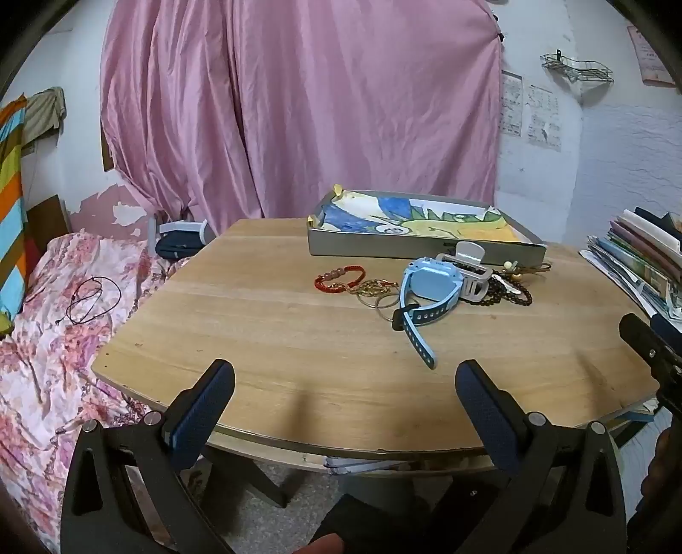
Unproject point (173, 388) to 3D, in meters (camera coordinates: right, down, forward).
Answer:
(-0.128, 0.077, 0.158)

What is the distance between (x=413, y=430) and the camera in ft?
0.462

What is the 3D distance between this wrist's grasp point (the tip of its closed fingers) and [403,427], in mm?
66

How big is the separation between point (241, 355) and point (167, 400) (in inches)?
2.86

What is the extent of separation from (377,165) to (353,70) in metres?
0.379

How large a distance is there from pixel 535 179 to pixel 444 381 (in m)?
1.137

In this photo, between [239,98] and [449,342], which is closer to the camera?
[449,342]

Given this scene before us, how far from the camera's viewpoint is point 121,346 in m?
0.186

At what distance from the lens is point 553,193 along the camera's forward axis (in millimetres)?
837

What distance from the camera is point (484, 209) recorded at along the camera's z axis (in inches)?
19.29

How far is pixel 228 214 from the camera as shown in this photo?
31.87 inches

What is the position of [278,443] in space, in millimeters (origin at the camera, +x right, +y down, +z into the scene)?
(-40, 97, 138)

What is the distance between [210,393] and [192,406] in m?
0.011

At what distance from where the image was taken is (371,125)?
0.793 m

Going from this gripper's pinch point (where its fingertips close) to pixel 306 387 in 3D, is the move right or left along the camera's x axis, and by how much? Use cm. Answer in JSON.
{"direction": "left", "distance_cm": 2.5}

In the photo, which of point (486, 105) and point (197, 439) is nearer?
point (197, 439)

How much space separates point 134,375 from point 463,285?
0.317 metres

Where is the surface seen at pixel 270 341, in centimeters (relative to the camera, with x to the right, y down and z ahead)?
(-5.9, 4.5, 20.8)

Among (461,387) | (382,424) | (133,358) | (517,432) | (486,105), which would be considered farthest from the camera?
(486,105)

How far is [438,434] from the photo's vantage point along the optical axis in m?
0.137

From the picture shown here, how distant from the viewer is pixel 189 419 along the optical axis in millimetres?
64

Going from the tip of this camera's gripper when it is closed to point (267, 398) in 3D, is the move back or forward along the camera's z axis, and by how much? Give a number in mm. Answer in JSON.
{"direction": "forward", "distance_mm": 31}

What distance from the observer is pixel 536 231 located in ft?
3.111

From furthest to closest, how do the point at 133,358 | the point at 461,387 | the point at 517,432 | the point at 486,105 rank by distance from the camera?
1. the point at 486,105
2. the point at 133,358
3. the point at 461,387
4. the point at 517,432

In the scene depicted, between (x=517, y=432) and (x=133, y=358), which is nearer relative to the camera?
(x=517, y=432)

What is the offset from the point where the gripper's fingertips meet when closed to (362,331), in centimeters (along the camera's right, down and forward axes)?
(1.8, 0.3, 8.9)

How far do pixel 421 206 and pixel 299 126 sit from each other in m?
0.626
